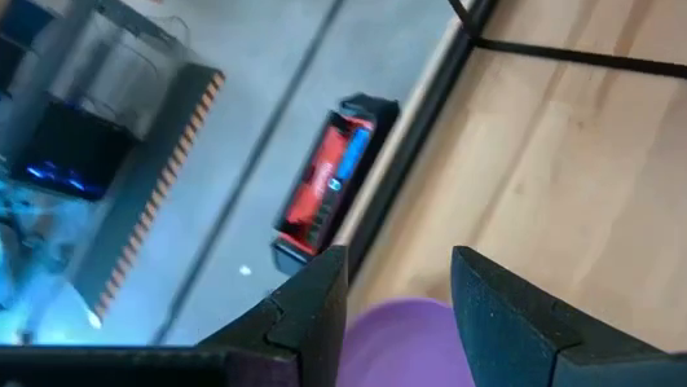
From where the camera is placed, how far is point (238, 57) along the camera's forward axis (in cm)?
240.4

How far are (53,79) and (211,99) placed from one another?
102.1 centimetres

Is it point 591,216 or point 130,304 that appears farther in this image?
point 130,304

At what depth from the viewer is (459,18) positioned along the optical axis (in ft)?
1.310

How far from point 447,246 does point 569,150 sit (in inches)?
5.32

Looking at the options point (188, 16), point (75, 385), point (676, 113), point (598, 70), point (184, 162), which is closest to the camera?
point (75, 385)

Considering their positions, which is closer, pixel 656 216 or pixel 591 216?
pixel 656 216

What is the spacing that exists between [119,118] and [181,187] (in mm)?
1045

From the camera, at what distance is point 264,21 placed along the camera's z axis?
2.365m

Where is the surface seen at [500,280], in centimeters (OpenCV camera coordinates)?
(3.1, 1.7, 8.2)

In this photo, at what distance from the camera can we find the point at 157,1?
331.8 centimetres

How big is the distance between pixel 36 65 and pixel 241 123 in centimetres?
139.0

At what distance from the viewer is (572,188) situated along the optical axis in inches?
13.25

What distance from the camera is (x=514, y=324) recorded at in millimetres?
70

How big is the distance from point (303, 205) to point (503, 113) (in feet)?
2.625

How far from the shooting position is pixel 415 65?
1.620 metres

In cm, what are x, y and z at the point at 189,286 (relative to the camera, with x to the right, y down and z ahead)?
(-71.7, 43.6, 199.5)

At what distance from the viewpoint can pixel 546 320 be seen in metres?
0.065

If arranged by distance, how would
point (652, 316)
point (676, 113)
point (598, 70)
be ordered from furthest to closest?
1. point (598, 70)
2. point (676, 113)
3. point (652, 316)

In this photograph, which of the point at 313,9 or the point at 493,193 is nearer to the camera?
the point at 493,193

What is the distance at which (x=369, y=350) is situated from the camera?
38.5 centimetres

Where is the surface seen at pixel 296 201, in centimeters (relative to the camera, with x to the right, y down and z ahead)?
(-12.5, 2.1, 114.6)

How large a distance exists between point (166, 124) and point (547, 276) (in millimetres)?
2660
